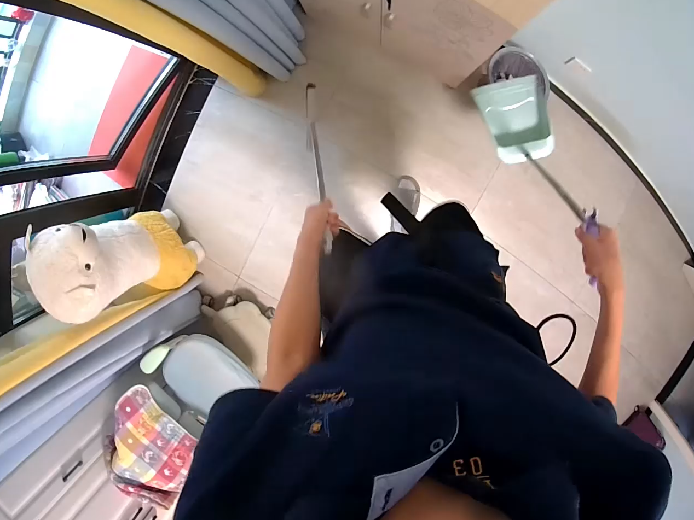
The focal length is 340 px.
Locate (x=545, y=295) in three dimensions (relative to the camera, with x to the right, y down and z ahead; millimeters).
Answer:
(978, 180, 1439)

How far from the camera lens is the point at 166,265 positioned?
1.225 meters

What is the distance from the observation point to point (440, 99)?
1.220 m

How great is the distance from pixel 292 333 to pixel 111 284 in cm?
73.8

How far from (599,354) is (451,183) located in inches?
42.69

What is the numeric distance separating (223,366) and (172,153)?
3.522 feet

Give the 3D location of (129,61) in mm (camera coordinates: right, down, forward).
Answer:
(-1159, -1098, 1318)

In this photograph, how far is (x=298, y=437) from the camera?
10.04 inches

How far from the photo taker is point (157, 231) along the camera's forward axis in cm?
119.5

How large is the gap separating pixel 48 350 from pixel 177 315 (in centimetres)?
70.6

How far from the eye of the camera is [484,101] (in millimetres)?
969

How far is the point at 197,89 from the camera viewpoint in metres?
1.375

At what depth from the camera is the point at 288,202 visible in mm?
1538

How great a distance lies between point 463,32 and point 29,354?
1619 millimetres

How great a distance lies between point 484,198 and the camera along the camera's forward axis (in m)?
1.344

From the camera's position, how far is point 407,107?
1.262 m

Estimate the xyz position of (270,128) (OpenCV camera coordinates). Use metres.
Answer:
(-0.339, -0.605, 1.438)

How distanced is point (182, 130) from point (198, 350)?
1073 millimetres
